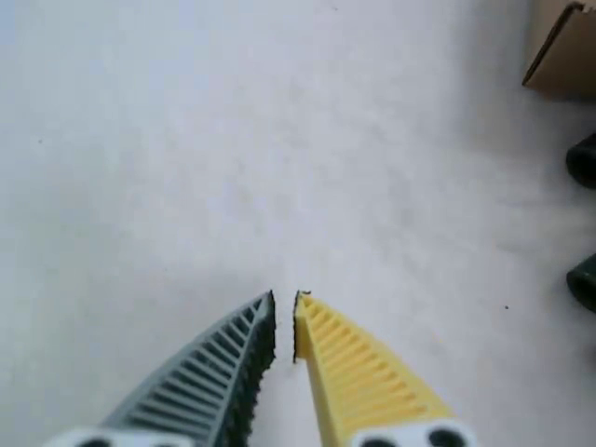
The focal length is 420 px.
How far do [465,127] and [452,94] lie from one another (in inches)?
0.65

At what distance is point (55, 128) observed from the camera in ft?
0.692

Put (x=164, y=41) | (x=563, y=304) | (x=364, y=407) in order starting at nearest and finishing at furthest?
(x=364, y=407)
(x=563, y=304)
(x=164, y=41)

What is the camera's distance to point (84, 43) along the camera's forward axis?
22.7 cm

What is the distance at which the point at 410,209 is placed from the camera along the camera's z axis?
174 mm

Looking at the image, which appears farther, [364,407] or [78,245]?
[78,245]

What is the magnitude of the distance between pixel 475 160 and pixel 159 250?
0.140 meters

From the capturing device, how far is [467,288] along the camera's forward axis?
6.38 inches

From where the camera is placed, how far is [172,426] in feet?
0.264

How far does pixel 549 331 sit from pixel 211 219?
0.454 feet

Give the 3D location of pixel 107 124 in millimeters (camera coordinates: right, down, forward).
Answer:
(-94, -50, 207)

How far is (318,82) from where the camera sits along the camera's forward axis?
0.640 feet

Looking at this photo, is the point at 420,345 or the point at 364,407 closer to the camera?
the point at 364,407

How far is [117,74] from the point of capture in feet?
0.707

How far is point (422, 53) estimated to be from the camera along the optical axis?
0.633 ft

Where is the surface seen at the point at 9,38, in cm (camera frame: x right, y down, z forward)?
(-16.4, -10.7, 23.8)

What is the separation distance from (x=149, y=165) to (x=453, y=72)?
0.144 metres

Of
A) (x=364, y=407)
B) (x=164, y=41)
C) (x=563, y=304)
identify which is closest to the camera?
(x=364, y=407)

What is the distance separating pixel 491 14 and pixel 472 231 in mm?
104

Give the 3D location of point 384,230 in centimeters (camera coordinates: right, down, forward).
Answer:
(3.5, 0.1, 17.2)

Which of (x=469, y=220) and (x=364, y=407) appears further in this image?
(x=469, y=220)

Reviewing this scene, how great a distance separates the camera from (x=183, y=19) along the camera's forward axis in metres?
0.220

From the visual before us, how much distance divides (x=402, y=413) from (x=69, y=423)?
141 millimetres
